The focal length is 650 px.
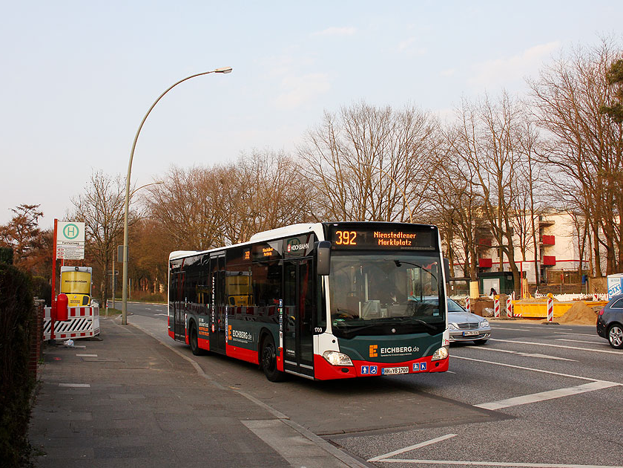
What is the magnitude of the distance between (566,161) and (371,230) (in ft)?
111

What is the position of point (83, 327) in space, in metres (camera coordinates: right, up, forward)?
(-6.54, -2.67, 18.64)

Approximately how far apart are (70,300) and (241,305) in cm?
1872

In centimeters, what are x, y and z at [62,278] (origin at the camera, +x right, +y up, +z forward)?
(-1202, -213, 3141)

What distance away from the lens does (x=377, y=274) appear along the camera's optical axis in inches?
420

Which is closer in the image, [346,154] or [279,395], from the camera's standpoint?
[279,395]

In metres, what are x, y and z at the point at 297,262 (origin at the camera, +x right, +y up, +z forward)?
(-0.25, -0.49, 11.30)

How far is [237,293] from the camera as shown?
14238 millimetres

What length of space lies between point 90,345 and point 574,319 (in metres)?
22.1

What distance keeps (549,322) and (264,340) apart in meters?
22.9

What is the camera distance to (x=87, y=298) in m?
31.0

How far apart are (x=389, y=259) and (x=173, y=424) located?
4.58 metres

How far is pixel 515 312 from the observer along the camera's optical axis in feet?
119

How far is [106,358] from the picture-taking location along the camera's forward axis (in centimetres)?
1542

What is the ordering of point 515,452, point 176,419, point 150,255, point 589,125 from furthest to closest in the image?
point 150,255 > point 589,125 > point 176,419 > point 515,452

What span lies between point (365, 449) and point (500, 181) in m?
42.2

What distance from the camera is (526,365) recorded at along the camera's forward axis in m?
14.0

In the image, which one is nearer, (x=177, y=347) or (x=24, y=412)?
(x=24, y=412)

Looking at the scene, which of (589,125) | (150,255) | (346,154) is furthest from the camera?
(150,255)

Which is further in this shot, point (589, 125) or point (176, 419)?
point (589, 125)

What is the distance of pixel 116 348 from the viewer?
18163mm

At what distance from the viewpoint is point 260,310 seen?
41.9 ft

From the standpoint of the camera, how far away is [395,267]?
35.5ft
